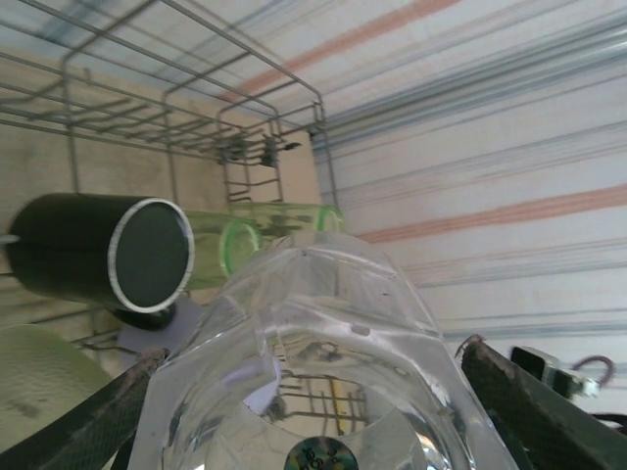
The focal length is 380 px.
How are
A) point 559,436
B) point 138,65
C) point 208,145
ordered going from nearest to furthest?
point 559,436 < point 138,65 < point 208,145

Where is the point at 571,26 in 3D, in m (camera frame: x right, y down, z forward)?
(0.403, -0.316, 0.580)

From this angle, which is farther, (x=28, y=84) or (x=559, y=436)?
(x=28, y=84)

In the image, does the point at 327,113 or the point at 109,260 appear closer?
the point at 109,260

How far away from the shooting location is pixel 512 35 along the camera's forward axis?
580 millimetres

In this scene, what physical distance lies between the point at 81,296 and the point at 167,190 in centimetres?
22.9

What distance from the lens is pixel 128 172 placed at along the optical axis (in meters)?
0.418

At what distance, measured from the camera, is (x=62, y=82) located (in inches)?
14.48

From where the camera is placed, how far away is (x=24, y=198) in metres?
0.322

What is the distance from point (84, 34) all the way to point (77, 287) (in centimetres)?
28.2

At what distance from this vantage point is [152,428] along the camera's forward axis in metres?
0.072

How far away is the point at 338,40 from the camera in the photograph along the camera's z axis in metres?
0.507

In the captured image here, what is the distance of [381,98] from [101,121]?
0.531 m

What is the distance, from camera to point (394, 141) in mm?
802

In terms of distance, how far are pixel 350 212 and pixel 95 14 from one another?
1.986 feet

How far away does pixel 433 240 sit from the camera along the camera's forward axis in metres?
0.783

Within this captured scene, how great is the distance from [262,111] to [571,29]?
1.685 ft

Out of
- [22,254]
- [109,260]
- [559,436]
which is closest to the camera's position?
[559,436]

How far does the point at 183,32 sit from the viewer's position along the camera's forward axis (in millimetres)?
423

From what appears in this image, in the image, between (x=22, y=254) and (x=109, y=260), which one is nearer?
(x=109, y=260)

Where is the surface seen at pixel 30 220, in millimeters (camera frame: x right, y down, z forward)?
(-190, -8, 257)

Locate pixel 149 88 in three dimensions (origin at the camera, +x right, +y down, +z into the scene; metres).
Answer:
(-0.194, -0.175, 0.460)

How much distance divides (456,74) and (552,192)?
0.275m
